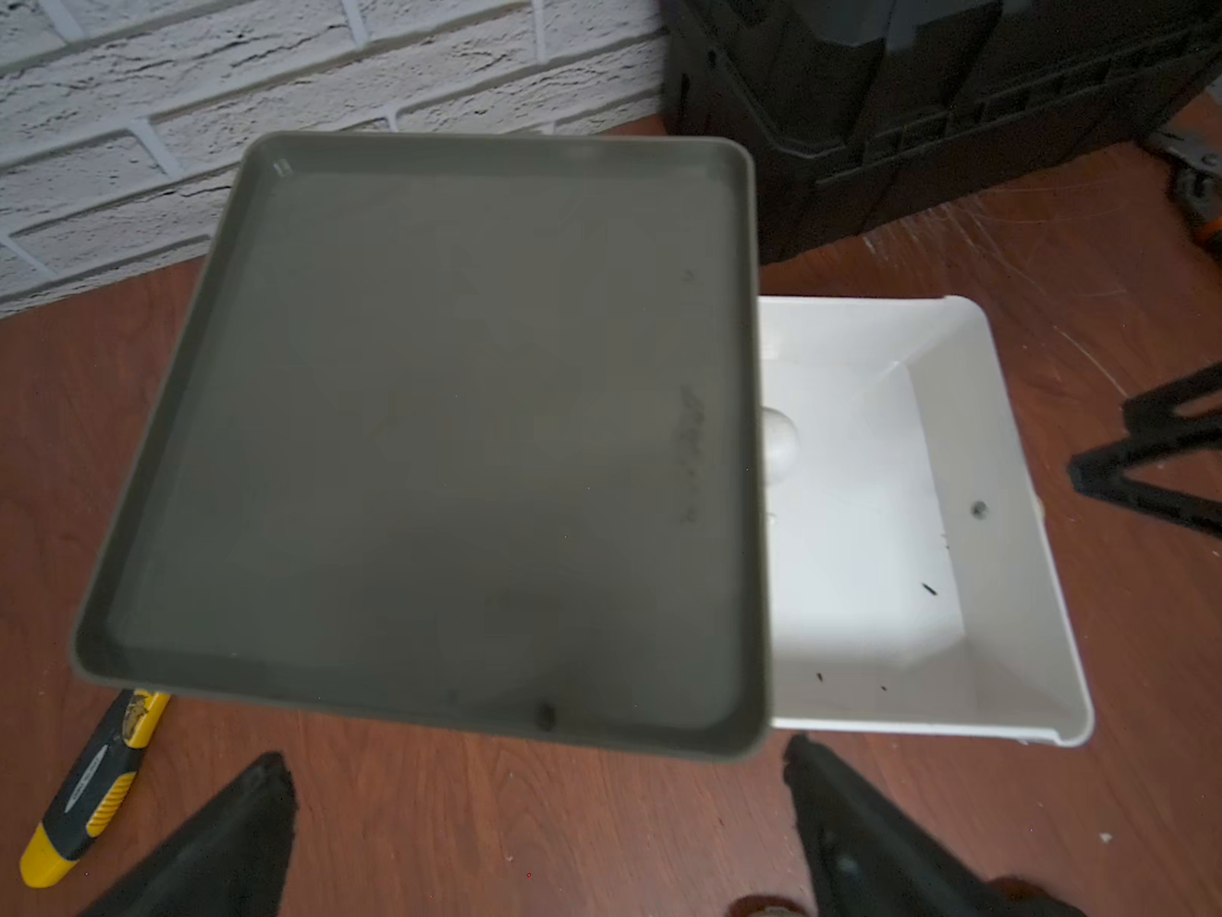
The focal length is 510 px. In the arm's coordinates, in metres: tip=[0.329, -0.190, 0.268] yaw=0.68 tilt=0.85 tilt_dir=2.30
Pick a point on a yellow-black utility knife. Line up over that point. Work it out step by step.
Yellow-black utility knife: at (97, 785)
Going straight down, the gripper lands at: (555, 744)
Offset right in the image ≈ -0.298 m
Offset up in the image ≈ -0.039 m
Image right, in the arm's axes = (cos(yaw), sin(yaw)) = (cos(0.68), sin(0.68)) = (0.778, 0.629)
Image up, in the arm's axes = (-sin(yaw), cos(yaw)) = (-0.629, 0.778)
Move = offset right × image right + offset up × image up = -0.298 × (0.778, 0.629) + (-0.039) × (-0.629, 0.778) = (-0.207, -0.218) m
New position = tip + move = (0.329, -0.190) + (-0.207, -0.218) = (0.122, -0.408) m
Length of the move = √((-0.207)² + (-0.218)²) = 0.301 m
Lined up before the move (within 0.02 m)? 0.301 ≥ 0.02, so no
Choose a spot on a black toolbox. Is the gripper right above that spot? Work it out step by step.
Black toolbox: at (887, 106)
Going straight down, the gripper lands at: (555, 744)
Offset right in the image ≈ 0.199 m
Offset up in the image ≈ 0.315 m
Image right, in the arm's axes = (cos(yaw), sin(yaw)) = (cos(0.68), sin(0.68)) = (0.778, 0.629)
Image up, in the arm's axes = (-sin(yaw), cos(yaw)) = (-0.629, 0.778)
Move = offset right × image right + offset up × image up = 0.199 × (0.778, 0.629) + 0.315 × (-0.629, 0.778) = (-0.043, 0.370) m
New position = tip + move = (0.329, -0.190) + (-0.043, 0.370) = (0.286, 0.180) m
Length of the move = √((-0.043)² + 0.370²) = 0.372 m
Lined up (within 0.02 m)? 0.372 ≥ 0.02, so no
